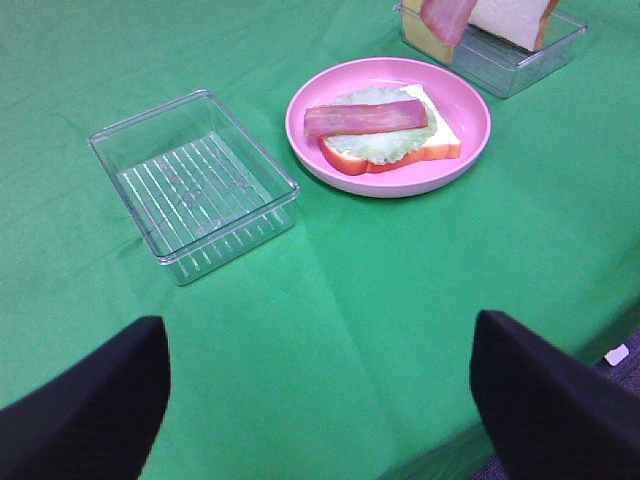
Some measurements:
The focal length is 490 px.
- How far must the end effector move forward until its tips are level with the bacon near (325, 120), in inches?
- Approximately 16.0 in.
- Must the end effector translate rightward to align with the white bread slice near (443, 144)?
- yes
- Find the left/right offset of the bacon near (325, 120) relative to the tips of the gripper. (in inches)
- For the bacon near (325, 120): 0.5 in right.
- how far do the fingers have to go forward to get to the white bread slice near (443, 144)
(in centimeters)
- I'd say 38.6 cm.
